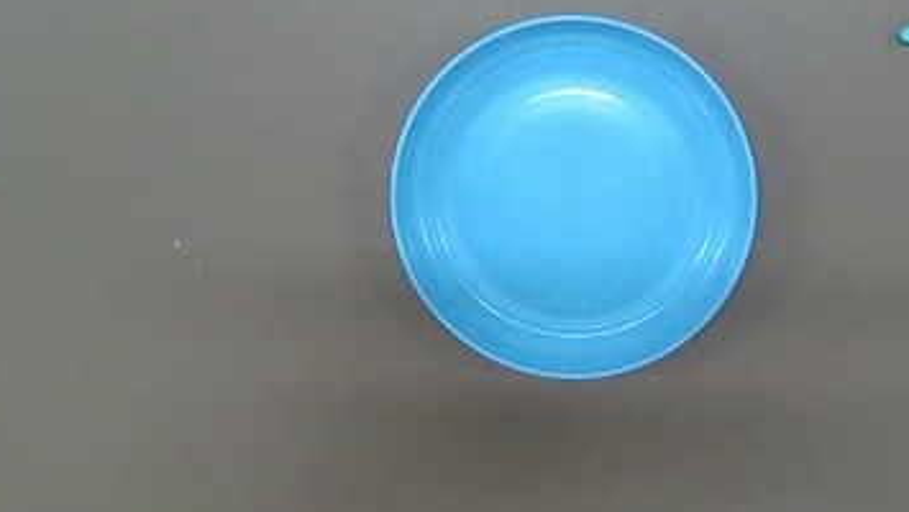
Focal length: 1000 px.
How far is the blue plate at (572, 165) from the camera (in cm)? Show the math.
True span ≈ 19.6 cm
Opposite edges: (393, 197), (756, 197)
Span in the image = 756 - 393 = 363 px
Distance from the camera = focal length * true span / span in the image = 1000 * 19.6 / 363 = 54.0 cm
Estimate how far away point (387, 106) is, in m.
0.558
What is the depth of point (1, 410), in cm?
58.9
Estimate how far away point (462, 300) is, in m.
0.555
